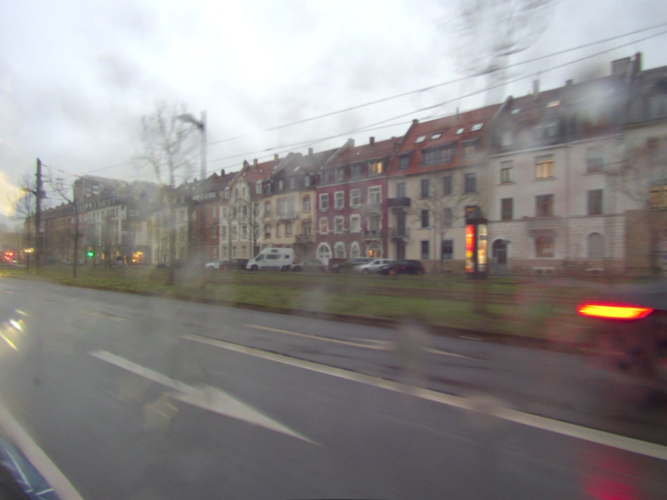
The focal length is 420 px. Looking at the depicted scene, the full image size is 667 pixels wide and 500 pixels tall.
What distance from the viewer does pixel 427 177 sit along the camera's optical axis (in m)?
45.3

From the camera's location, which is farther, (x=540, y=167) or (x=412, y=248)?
(x=412, y=248)

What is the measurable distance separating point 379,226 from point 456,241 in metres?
10.0

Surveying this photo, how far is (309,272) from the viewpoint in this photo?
4381cm

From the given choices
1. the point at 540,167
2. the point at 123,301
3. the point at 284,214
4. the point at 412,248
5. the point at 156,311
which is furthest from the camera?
the point at 284,214

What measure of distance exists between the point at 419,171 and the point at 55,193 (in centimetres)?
3352

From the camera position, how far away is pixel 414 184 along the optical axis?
4633cm

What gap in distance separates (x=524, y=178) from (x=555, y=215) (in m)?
4.38

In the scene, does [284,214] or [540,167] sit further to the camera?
[284,214]

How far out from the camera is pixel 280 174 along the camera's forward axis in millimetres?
67736

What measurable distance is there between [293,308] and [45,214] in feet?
116

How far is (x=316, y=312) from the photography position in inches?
391

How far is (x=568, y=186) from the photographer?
1401 inches

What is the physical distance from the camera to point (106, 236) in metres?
51.9

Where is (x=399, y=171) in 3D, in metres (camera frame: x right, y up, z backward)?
(7.67, 8.91, -48.05)

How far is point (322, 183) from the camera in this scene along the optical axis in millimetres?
56553

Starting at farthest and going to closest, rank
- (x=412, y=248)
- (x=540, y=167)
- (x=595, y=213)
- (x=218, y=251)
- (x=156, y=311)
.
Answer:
(x=218, y=251) → (x=412, y=248) → (x=540, y=167) → (x=595, y=213) → (x=156, y=311)

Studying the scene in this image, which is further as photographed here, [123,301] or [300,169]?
[300,169]

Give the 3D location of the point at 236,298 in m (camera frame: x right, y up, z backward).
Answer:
(-3.04, -1.49, -13.17)

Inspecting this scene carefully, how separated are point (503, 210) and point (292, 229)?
29.3 m

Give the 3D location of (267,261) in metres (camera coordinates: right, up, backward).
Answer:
(-7.56, -1.32, -48.13)

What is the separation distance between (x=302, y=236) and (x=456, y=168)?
24261 mm

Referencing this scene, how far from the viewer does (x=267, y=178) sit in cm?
6858
